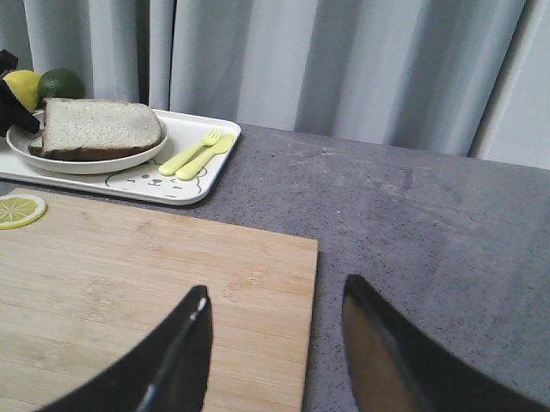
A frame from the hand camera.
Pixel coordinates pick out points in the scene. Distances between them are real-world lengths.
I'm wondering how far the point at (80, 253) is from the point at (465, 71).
I get 0.622m.
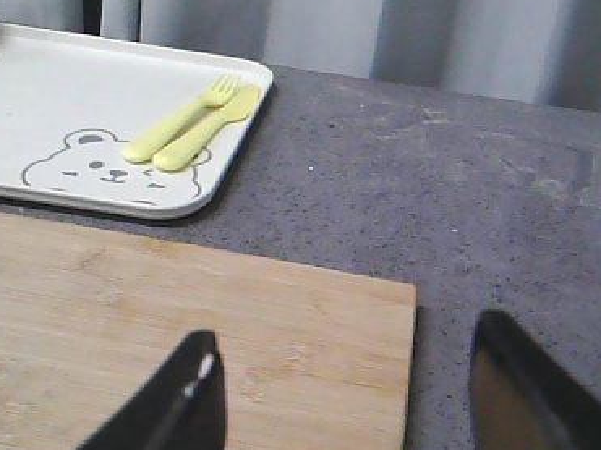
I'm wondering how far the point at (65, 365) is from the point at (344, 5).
I get 0.473m.
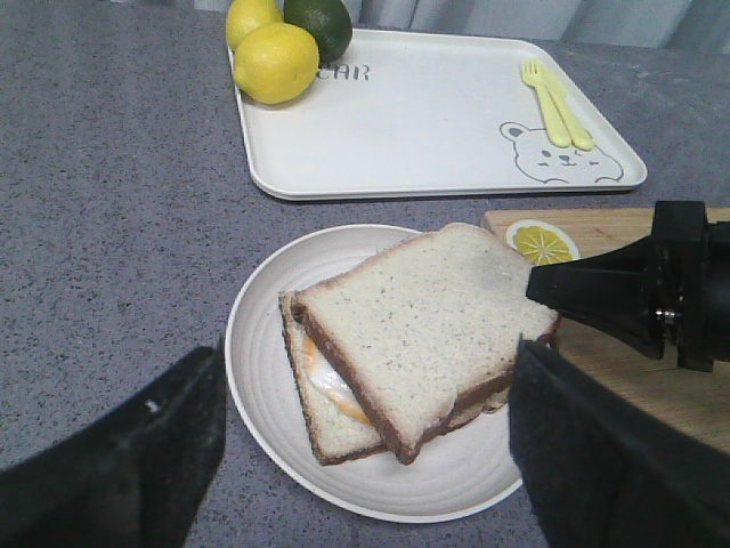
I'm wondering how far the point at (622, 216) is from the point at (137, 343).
I get 0.390m.
